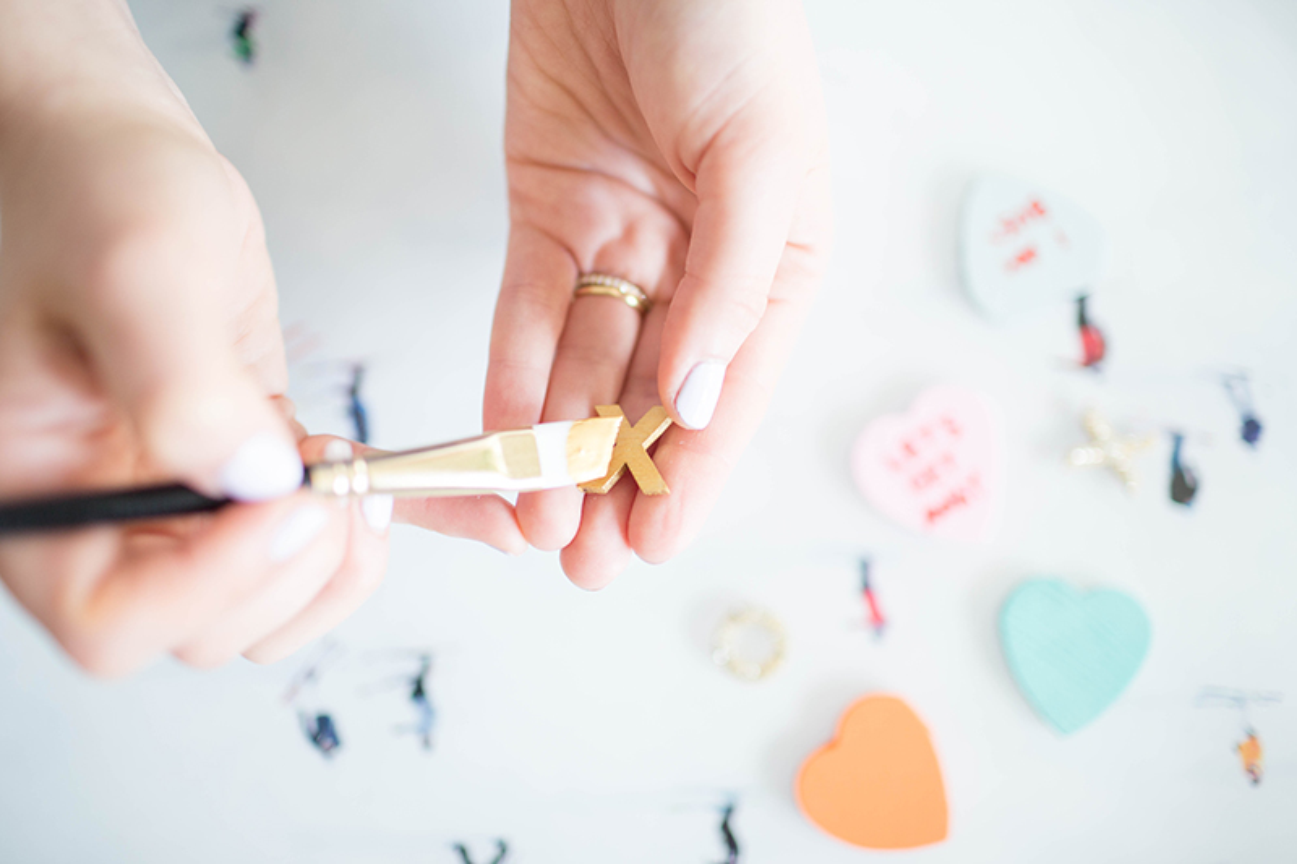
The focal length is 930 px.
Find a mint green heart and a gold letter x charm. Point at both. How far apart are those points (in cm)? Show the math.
Mint green heart: pixel (1072, 649), depth ≈ 27.0 cm
Gold letter x charm: pixel (633, 451), depth ≈ 21.5 cm
Offset in the image plane ≈ 14.0 cm
Depth offset = 27.0 - 21.5 = 5.5 cm
Total distance = √(offset in the image plane² + depth offset²) = √(14.0² + 5.5²) = 15.0 cm
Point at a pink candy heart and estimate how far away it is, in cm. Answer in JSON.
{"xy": [936, 466], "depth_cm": 27.6}
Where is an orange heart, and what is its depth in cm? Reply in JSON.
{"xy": [876, 780], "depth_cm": 26.2}
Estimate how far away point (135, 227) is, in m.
0.164
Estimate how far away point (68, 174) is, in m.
0.174
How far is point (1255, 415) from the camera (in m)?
0.290
